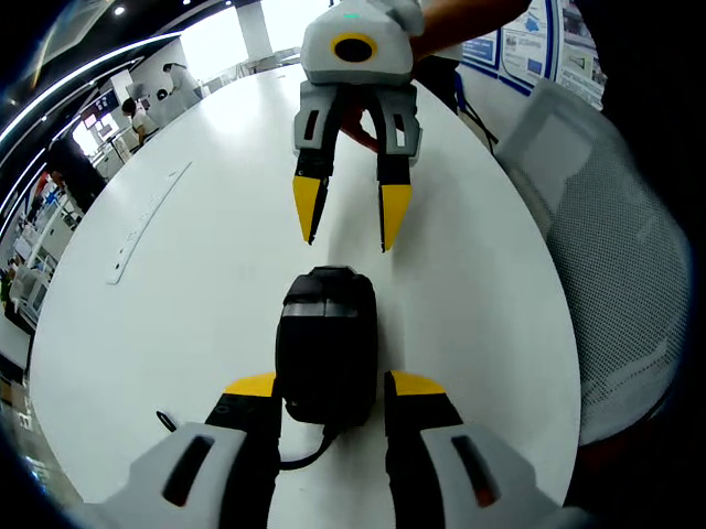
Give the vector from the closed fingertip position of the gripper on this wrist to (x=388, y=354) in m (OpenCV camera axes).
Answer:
(0.030, 0.005, 0.040)

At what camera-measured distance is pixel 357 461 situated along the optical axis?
0.114 meters

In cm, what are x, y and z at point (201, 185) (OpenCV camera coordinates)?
(-22.5, -12.9, 30.9)

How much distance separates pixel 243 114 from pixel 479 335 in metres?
0.715

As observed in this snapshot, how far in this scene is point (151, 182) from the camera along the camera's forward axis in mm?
373

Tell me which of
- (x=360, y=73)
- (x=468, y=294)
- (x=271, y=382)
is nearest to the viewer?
(x=271, y=382)

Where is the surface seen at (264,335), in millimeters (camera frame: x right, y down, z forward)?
(-61, 55, 171)

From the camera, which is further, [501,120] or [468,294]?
[501,120]

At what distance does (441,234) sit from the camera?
20.9 cm

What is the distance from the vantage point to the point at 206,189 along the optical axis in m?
0.300

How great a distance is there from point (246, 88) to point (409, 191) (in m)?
1.137

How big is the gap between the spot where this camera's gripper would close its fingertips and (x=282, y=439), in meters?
0.077

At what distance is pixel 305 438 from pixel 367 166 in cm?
29.5

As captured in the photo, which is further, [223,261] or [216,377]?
[223,261]

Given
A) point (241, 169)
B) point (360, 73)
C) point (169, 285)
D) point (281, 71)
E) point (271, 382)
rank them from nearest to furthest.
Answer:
point (271, 382) → point (360, 73) → point (169, 285) → point (241, 169) → point (281, 71)

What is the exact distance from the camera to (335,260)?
204 mm

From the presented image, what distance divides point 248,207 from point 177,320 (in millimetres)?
153

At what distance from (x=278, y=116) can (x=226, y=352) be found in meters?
0.501

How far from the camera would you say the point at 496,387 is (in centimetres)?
12.8

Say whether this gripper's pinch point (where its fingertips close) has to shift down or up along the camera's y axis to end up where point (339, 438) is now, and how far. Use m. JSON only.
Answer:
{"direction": "down", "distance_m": 0.057}

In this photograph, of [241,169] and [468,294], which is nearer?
[468,294]

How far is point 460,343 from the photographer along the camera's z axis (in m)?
0.152

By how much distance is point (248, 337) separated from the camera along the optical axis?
0.171m

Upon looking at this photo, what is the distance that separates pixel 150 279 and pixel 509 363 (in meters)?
0.381

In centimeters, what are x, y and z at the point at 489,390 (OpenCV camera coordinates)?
(11.0, 9.3, 12.8)

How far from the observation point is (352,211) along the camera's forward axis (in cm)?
23.6

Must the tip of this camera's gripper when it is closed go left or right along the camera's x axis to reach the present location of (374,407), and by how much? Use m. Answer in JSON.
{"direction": "right", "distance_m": 0.019}
